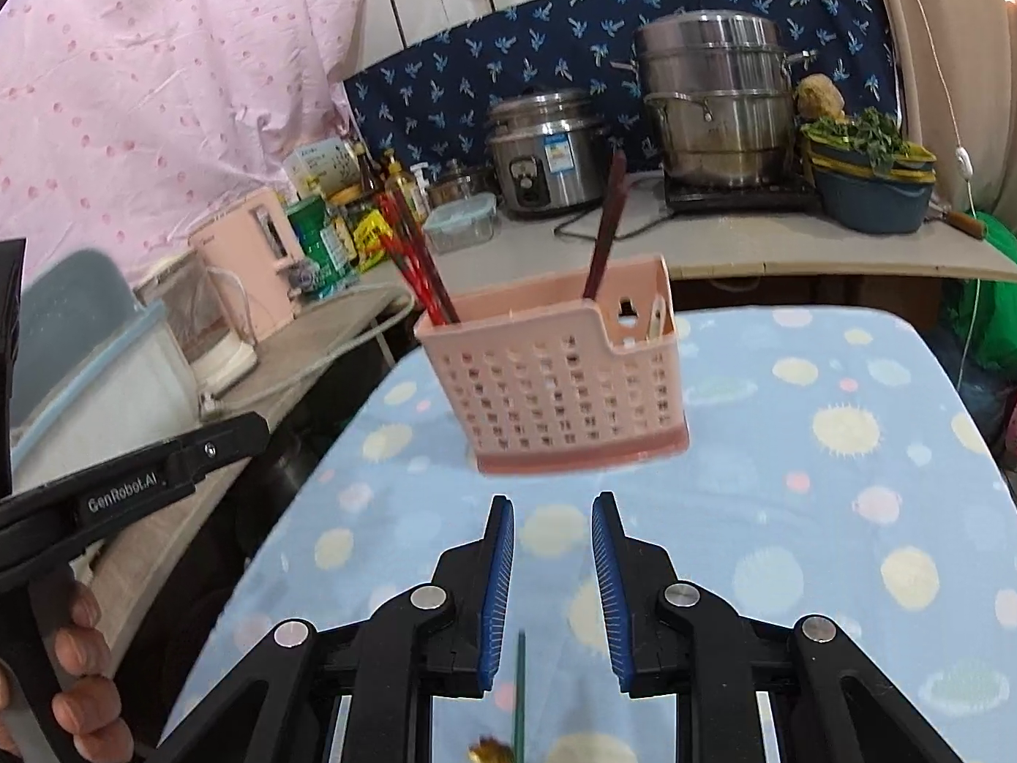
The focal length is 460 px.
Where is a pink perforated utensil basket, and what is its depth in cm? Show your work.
Location: (554, 380)
Edge pixels: (448, 396), (676, 350)
Size in the image = √((676 − 448)² + (396 − 350)²) = 233 px
Real size ≈ 17.9 cm
Depth = focal length × real size / size in the image = 460 × 17.9 / 233 = 35.3 cm
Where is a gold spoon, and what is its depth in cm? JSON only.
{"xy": [493, 757], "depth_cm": 19.6}
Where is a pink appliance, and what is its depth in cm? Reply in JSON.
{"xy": [249, 242], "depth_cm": 61.5}
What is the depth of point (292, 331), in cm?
66.8
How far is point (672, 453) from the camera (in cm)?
36.0
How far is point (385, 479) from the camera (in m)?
0.426
